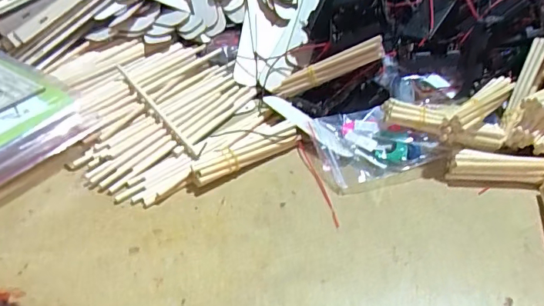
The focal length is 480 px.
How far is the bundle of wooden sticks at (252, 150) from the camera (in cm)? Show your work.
Edges: (192, 174), (297, 129)
True span ≈ 9.7 cm
Span in the image = √((297 − 192)² + (174 − 129)²) = 114 px
Depth = focal length × true span ÷ span in the image = 480 × 9.7 ÷ 114 = 40.8 cm
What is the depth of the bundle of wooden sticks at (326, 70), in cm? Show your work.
Edges: (272, 93), (383, 45)
True span ≈ 11.7 cm
Span in the image = √((383 − 272)² + (93 − 45)²) = 121 px
Depth = focal length × true span ÷ span in the image = 480 × 11.7 ÷ 121 = 46.4 cm
